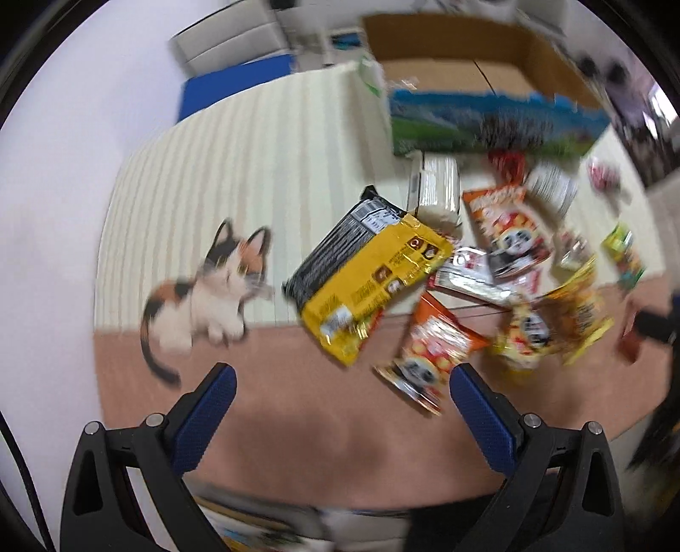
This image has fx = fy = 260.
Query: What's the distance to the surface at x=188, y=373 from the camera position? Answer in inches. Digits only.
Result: 11.7
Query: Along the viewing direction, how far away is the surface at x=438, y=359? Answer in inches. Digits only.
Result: 8.8
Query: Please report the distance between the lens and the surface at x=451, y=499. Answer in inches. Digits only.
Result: 7.9
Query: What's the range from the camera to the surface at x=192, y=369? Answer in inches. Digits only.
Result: 11.7
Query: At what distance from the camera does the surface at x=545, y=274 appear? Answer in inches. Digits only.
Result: 8.4
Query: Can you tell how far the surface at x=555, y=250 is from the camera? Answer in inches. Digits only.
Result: 8.5
